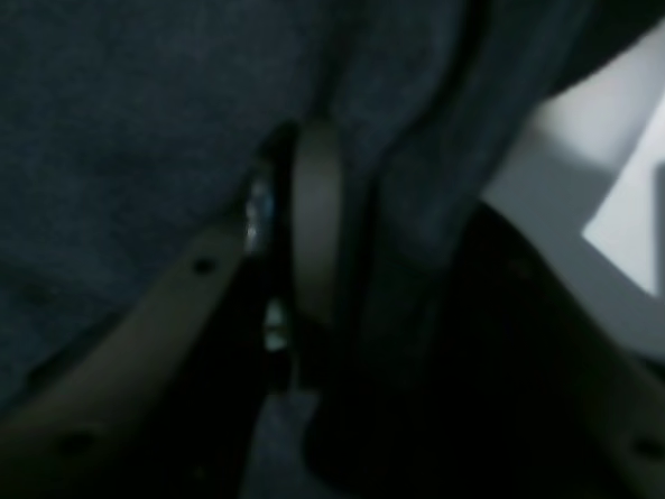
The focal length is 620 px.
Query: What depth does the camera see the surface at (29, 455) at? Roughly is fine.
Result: 2 in.
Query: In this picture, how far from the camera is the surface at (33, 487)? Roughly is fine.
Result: 2 in.
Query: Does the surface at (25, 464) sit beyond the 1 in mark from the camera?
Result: Yes.
